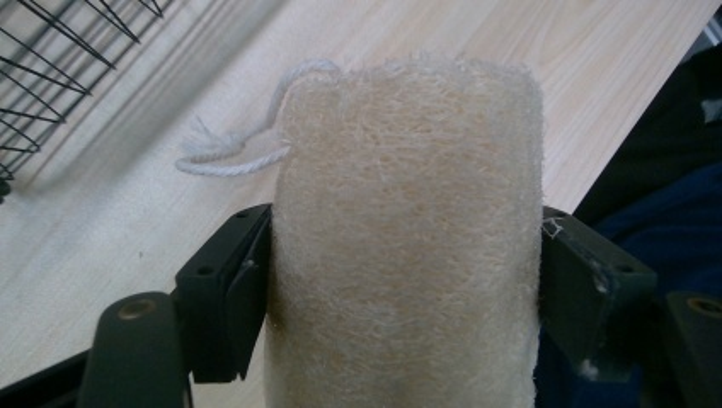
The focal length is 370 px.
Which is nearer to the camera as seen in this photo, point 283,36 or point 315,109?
point 315,109

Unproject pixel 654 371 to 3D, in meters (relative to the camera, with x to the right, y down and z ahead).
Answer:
(0.051, 0.029, 0.063)

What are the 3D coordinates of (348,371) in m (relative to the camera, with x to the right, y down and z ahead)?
(-0.003, 0.034, 0.074)

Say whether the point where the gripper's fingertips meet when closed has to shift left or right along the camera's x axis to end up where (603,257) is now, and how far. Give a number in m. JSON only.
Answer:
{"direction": "right", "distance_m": 0.037}

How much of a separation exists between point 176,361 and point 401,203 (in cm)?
4.4

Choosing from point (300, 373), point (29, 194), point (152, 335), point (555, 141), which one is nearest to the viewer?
point (152, 335)

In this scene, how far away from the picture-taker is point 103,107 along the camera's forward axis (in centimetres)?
14.2

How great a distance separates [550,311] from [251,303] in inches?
2.56

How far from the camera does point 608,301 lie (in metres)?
0.07

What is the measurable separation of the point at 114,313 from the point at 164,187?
100mm

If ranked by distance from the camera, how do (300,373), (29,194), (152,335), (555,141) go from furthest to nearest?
1. (555,141)
2. (29,194)
3. (300,373)
4. (152,335)

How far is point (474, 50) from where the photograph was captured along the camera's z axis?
18.2 cm

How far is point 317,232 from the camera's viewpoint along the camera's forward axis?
7.4 centimetres

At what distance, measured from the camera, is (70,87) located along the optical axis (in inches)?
5.29

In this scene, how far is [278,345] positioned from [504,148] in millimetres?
64

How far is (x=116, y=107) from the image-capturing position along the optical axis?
0.14m

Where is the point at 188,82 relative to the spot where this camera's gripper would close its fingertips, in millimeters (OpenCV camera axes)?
(-80, -57, 36)

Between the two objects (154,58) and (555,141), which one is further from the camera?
(555,141)

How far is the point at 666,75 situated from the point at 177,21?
10.26 inches

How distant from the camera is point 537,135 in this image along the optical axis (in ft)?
0.25

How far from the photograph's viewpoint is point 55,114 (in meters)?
0.14

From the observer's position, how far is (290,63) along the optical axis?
159mm

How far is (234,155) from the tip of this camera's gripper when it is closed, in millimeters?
82

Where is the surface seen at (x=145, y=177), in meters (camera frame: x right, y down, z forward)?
(-0.087, -0.011, 0.148)

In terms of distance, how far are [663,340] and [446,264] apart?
0.04 meters

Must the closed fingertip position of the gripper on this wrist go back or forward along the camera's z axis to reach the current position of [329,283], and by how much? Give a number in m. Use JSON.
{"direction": "back", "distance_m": 0.040}

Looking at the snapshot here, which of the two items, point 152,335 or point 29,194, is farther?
point 29,194
